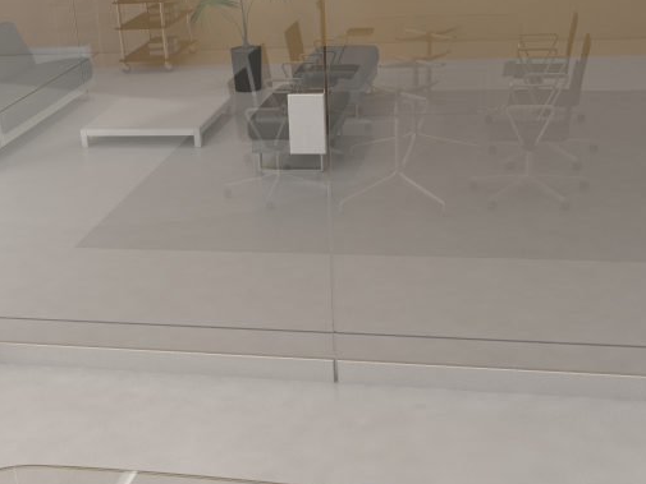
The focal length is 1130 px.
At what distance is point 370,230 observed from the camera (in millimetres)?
4867

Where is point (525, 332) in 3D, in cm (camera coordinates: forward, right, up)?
(490, 85, -39)

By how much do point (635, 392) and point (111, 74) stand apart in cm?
258

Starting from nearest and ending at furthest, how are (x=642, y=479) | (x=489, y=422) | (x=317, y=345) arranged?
1. (x=642, y=479)
2. (x=489, y=422)
3. (x=317, y=345)

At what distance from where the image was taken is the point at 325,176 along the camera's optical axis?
482 centimetres

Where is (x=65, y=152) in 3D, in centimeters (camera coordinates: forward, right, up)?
(499, -114, 40)

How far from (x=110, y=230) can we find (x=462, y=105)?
1.65 m

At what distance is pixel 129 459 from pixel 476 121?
195cm

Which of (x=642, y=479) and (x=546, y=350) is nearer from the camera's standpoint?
(x=642, y=479)

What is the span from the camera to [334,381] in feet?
16.9

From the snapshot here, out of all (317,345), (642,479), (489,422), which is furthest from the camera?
(317,345)

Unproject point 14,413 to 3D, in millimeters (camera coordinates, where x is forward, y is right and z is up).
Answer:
(4976, -1389, -769)

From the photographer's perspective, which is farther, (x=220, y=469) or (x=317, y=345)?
(x=317, y=345)

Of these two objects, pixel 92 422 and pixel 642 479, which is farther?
pixel 92 422

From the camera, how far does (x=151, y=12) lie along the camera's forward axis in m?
4.70

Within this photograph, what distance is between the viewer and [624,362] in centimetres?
487

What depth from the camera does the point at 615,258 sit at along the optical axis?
4720 mm

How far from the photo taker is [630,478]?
4.36 m

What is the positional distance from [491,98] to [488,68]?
4.7 inches

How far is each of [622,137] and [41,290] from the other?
8.67ft

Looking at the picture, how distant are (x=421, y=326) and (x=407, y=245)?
38cm

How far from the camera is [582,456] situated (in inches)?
177

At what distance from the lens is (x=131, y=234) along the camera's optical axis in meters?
5.08
